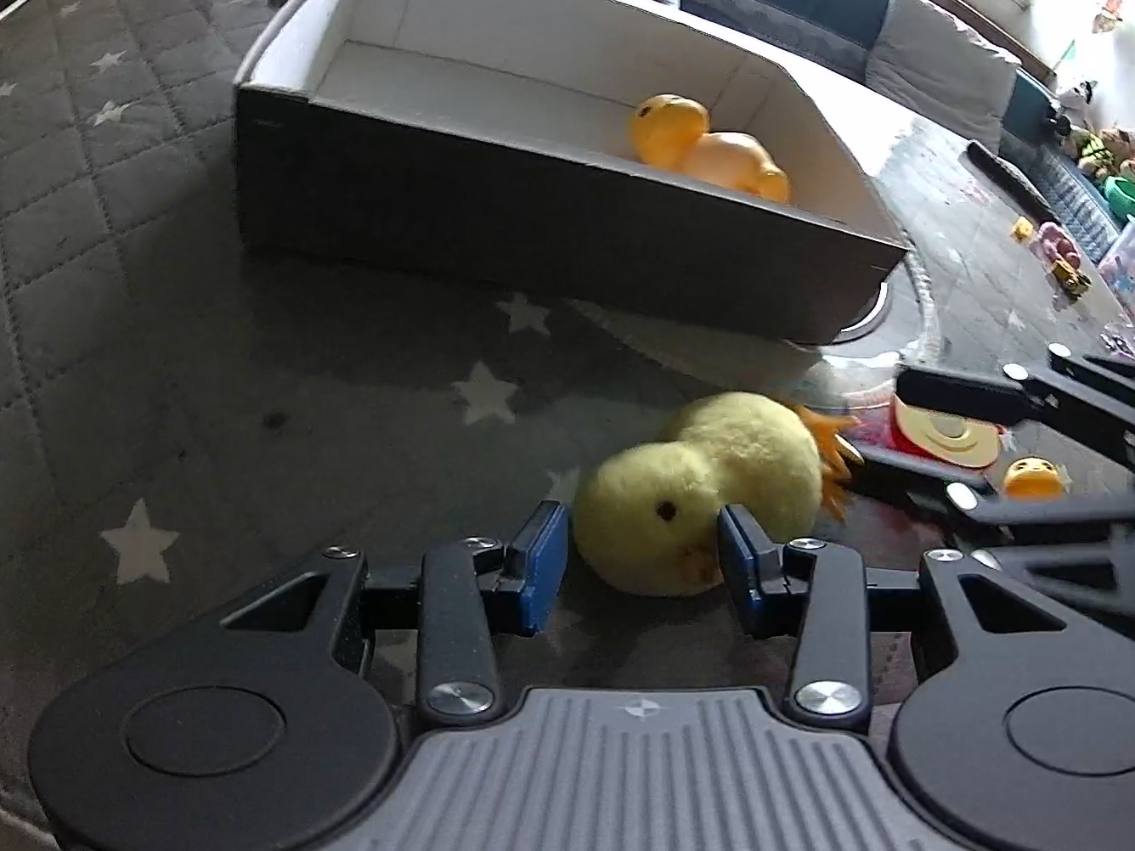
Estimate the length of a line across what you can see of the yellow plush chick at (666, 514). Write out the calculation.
Real size ≈ 7.1 cm
Edges: (585, 560), (813, 433)
Size in pixels = √((813 - 585)² + (560 - 433)²) = 261 px
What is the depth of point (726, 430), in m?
0.168
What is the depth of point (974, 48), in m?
1.750
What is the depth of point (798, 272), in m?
0.264
